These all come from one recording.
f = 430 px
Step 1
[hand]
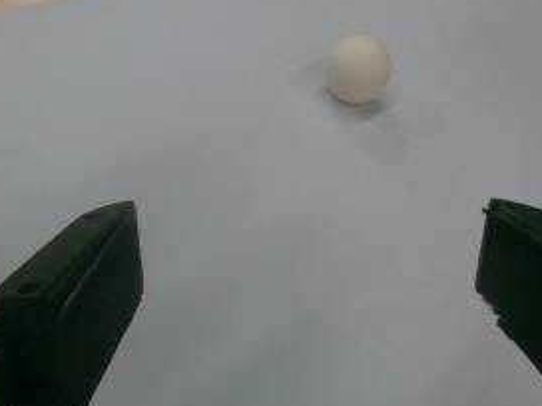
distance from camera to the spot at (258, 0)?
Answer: The estimated depth of the spot at (258, 0) from the camera is 13.0 inches.
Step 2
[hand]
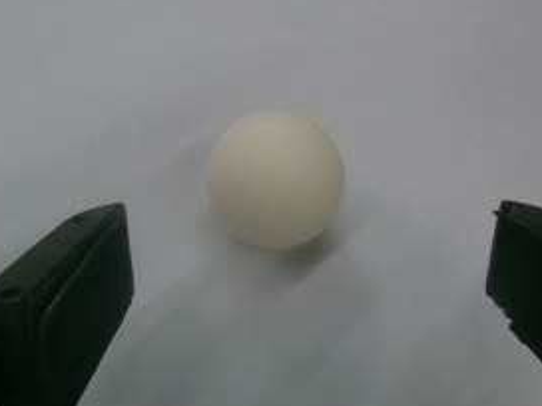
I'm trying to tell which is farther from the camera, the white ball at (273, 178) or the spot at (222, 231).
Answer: Looking at the white ball at (273, 178) and the spot at (222, 231), the one further back is the spot at (222, 231).
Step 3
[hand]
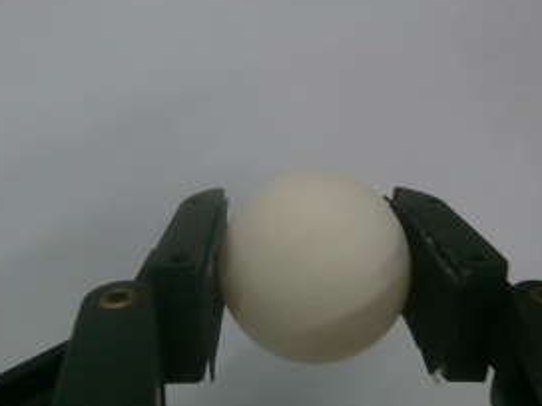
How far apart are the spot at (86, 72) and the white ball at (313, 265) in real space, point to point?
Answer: The real-world distance between the spot at (86, 72) and the white ball at (313, 265) is approximately 7.4 inches.
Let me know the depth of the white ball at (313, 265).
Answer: The white ball at (313, 265) has a depth from the camera of 2.8 inches.
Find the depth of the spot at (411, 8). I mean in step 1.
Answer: The spot at (411, 8) appears at a camera distance of 13.8 inches.
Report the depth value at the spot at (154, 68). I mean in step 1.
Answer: Relative to the camera, the spot at (154, 68) sits at a depth of 10.6 inches.
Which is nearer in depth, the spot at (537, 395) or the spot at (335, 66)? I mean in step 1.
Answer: The spot at (537, 395) and the spot at (335, 66) differ in depth, and the closer of them is the spot at (537, 395).
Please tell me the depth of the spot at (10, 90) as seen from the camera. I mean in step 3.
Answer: The spot at (10, 90) has a depth from the camera of 7.7 inches.
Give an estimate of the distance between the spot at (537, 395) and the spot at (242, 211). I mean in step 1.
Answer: A string stretched from the spot at (537, 395) to the spot at (242, 211) would measure 5.9 inches.
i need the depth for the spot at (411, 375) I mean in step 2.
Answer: From where the picture was taken, the spot at (411, 375) is about 4.7 inches away.
